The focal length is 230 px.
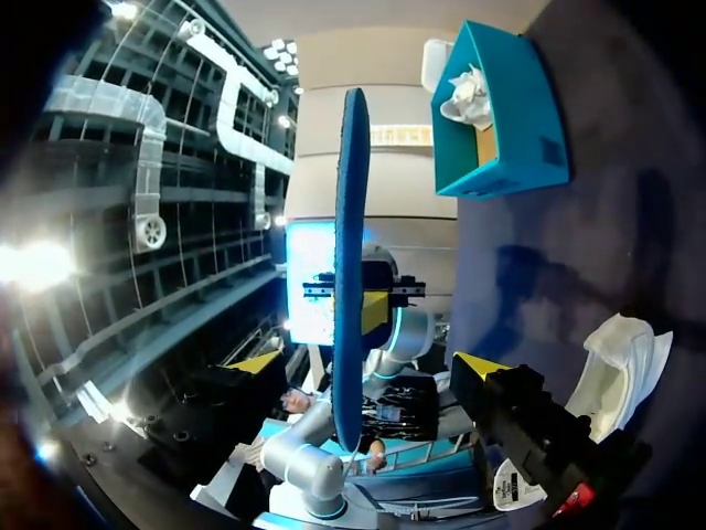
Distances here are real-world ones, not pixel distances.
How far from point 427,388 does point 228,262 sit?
5179 millimetres

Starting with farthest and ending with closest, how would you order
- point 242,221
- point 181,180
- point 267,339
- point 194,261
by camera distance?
1. point 267,339
2. point 242,221
3. point 194,261
4. point 181,180

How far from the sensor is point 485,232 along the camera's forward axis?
0.575 metres

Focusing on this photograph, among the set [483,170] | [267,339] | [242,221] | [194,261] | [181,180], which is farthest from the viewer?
[267,339]

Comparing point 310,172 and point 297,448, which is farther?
point 310,172

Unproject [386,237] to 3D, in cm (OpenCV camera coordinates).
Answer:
(14.8, -27.7, 190.1)

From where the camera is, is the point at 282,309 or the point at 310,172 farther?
the point at 282,309

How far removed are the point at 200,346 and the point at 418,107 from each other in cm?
529.7

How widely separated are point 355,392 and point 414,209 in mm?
1862

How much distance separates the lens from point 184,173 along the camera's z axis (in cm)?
297.9

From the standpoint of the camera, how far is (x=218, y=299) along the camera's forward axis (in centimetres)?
423.9

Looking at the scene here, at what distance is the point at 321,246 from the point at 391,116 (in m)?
1.413

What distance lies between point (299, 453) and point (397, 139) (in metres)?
2.252

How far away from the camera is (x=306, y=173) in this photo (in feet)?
6.434

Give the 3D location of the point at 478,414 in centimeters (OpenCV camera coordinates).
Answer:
(4.4, 5.8, 7.3)

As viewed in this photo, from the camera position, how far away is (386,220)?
186.3 centimetres

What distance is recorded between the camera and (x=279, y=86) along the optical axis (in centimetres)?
440.5

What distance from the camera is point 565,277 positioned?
26.7cm

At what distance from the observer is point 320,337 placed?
6.320ft

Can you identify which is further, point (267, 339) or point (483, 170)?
point (267, 339)

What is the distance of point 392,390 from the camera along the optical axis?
1.109 meters

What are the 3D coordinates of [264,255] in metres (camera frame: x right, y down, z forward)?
(-2.910, -0.444, 6.011)

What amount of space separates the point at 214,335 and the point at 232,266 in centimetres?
168.3
